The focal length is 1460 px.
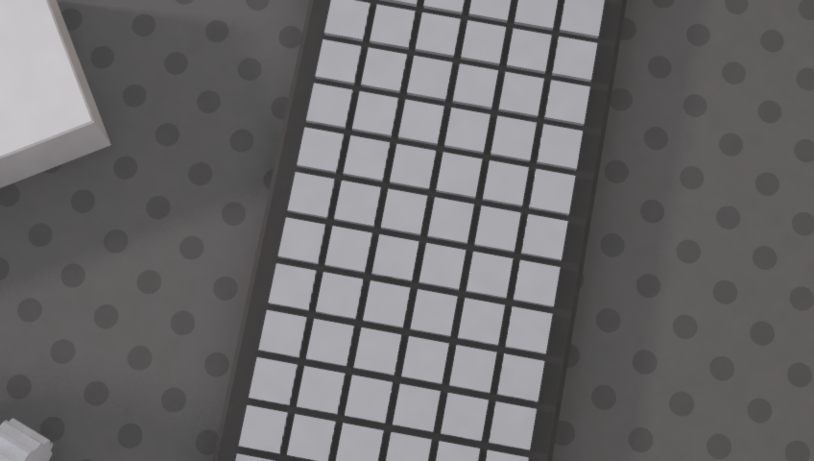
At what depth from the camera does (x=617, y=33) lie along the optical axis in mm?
602

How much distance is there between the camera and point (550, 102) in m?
0.59

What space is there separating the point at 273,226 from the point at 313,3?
9.6 centimetres

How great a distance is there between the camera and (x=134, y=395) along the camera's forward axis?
1.918 ft

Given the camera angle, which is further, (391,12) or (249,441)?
(391,12)

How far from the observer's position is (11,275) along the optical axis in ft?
1.95

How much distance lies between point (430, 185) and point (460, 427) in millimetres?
98

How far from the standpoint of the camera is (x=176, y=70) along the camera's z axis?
0.61 meters

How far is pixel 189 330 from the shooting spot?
59.0 cm

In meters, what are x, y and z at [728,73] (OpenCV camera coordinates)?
(0.135, -0.066, 0.613)

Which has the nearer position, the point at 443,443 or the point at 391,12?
the point at 443,443

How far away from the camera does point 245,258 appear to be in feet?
1.96

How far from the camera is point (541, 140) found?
1.934ft

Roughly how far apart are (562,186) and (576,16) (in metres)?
0.07

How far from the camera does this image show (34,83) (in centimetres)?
57.5

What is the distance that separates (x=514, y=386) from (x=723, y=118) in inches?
5.76

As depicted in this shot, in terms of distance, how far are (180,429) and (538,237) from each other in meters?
0.16

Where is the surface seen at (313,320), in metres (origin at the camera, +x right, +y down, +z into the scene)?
(-0.037, 0.036, 0.577)

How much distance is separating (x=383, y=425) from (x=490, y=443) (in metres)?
0.04

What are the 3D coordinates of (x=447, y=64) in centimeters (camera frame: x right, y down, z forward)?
(1.7, -6.8, 59.6)
